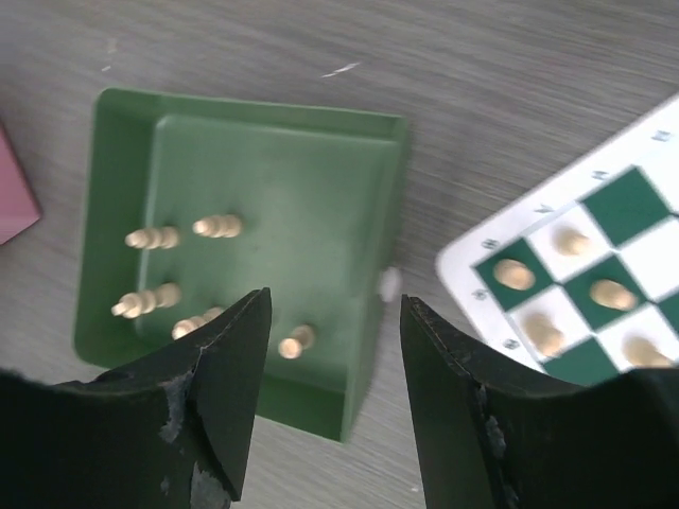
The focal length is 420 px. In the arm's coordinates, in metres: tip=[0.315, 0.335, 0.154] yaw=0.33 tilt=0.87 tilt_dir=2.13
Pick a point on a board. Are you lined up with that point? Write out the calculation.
Board: pixel (616, 195)
Where the gripper would land if lowered straight down: (371, 284)
Offset right in the picture ~ 0.134 m
Offset up in the picture ~ 0.050 m
Picture right, in the arm's axes = (cos(yaw), sin(yaw)) = (cos(0.33), sin(0.33)) = (0.946, 0.324)
Picture up, in the arm's axes = (-sin(yaw), cos(yaw)) = (-0.324, 0.946)
Move = offset right * picture right + offset up * picture up = 0.134 * (0.946, 0.324) + 0.050 * (-0.324, 0.946) = (0.111, 0.091) m
Target = tip + move = (0.315, 0.335) + (0.111, 0.091) = (0.426, 0.426) m
Distance to move = sqrt(0.111**2 + 0.091**2) = 0.144 m
Lined up (within 0.02 m)? 0.144 >= 0.02, so no
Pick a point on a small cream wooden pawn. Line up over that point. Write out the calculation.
Small cream wooden pawn: pixel (133, 304)
Where the gripper would land if lowered straight down: (371, 284)
Offset right in the picture ~ -0.162 m
Offset up in the picture ~ -0.020 m
Picture right, in the arm's axes = (cos(yaw), sin(yaw)) = (cos(0.33), sin(0.33)) = (0.946, 0.324)
Picture up, in the arm's axes = (-sin(yaw), cos(yaw)) = (-0.324, 0.946)
Move = offset right * picture right + offset up * picture up = -0.162 * (0.946, 0.324) + (-0.020) * (-0.324, 0.946) = (-0.147, -0.071) m
Target = tip + move = (0.315, 0.335) + (-0.147, -0.071) = (0.168, 0.264) m
Distance to move = sqrt((-0.147)**2 + (-0.071)**2) = 0.163 m
Already lined up (within 0.02 m)? 0.163 >= 0.02, so no
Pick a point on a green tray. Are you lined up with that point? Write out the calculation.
Green tray: pixel (310, 177)
Where the gripper would land if lowered straight down: (371, 284)
Offset right in the picture ~ -0.054 m
Offset up in the picture ~ 0.066 m
Picture right, in the arm's axes = (cos(yaw), sin(yaw)) = (cos(0.33), sin(0.33)) = (0.946, 0.324)
Picture up, in the arm's axes = (-sin(yaw), cos(yaw)) = (-0.324, 0.946)
Move = offset right * picture right + offset up * picture up = -0.054 * (0.946, 0.324) + 0.066 * (-0.324, 0.946) = (-0.072, 0.045) m
Target = tip + move = (0.315, 0.335) + (-0.072, 0.045) = (0.243, 0.380) m
Distance to move = sqrt((-0.072)**2 + 0.045**2) = 0.085 m
Lined up (within 0.02 m)? 0.085 >= 0.02, so no
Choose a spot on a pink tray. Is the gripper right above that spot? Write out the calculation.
Pink tray: pixel (19, 212)
Where the gripper would land if lowered straight down: (371, 284)
Offset right in the picture ~ -0.292 m
Offset up in the picture ~ 0.043 m
Picture right, in the arm's axes = (cos(yaw), sin(yaw)) = (cos(0.33), sin(0.33)) = (0.946, 0.324)
Picture up, in the arm's axes = (-sin(yaw), cos(yaw)) = (-0.324, 0.946)
Move = offset right * picture right + offset up * picture up = -0.292 * (0.946, 0.324) + 0.043 * (-0.324, 0.946) = (-0.290, -0.054) m
Target = tip + move = (0.315, 0.335) + (-0.290, -0.054) = (0.025, 0.281) m
Distance to move = sqrt((-0.290)**2 + (-0.054)**2) = 0.295 m
Lined up (within 0.02 m)? 0.295 >= 0.02, so no
